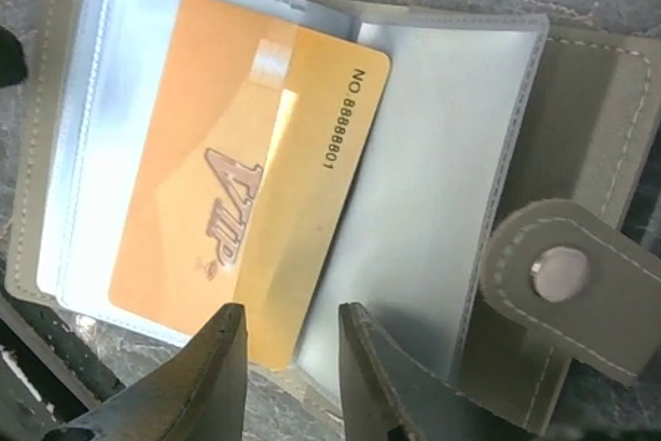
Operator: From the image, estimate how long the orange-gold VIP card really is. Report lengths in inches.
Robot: about 3.3 inches
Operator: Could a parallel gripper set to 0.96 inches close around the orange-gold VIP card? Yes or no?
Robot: no
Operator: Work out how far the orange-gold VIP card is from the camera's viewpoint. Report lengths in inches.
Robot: about 6.1 inches
